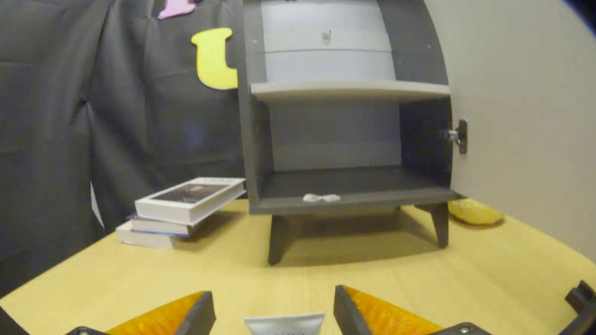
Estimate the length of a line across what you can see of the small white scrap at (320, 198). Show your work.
Physical span ≈ 6.6 cm
Edges: (302, 198), (340, 198)
Span in pixels = 340 - 302 = 38 px
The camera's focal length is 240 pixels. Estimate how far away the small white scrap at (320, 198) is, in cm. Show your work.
Depth = focal length × physical span / span in pixels = 240 × 6.6 / 38 = 41.7 cm
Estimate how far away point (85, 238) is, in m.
0.784
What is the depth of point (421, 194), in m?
0.377
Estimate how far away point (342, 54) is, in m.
0.603
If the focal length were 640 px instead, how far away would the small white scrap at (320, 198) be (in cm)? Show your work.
Depth = focal length × physical span / span in pixels = 640 × 6.6 / 38 = 111.2 cm
